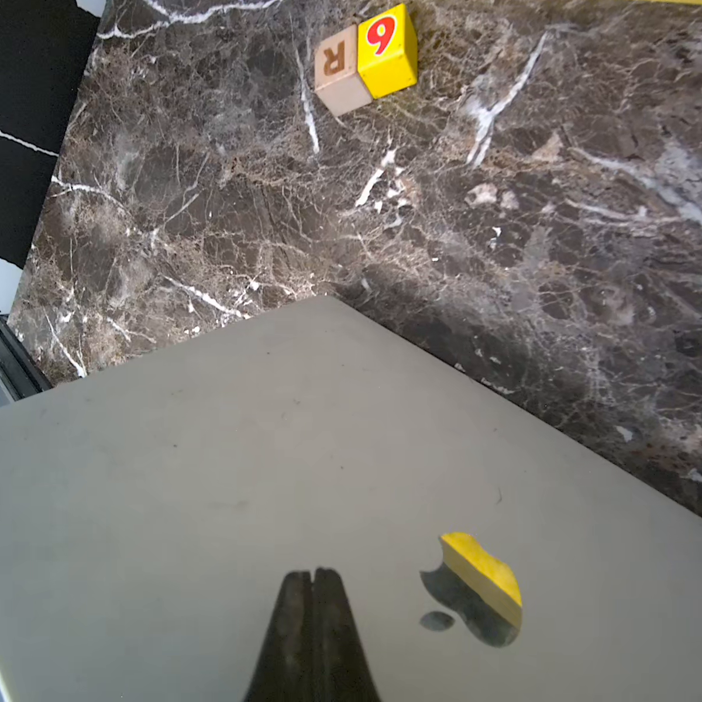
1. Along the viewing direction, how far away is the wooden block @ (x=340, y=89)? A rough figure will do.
25 centimetres
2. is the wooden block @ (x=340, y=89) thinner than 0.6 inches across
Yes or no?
no
